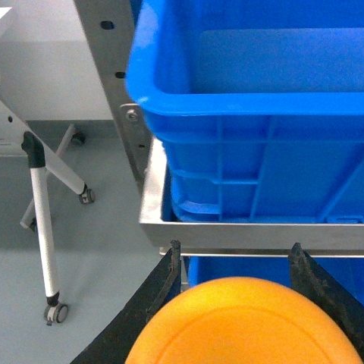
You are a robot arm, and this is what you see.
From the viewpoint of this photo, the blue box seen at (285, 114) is 14.4 centimeters away.
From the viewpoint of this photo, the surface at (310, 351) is 5.8 centimeters away.
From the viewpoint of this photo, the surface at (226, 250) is 31.8 centimeters away.
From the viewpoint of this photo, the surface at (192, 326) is 6.2 centimeters away.
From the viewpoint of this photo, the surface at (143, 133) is 36.9 centimeters away.
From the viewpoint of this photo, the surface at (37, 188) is 90.7 centimeters away.
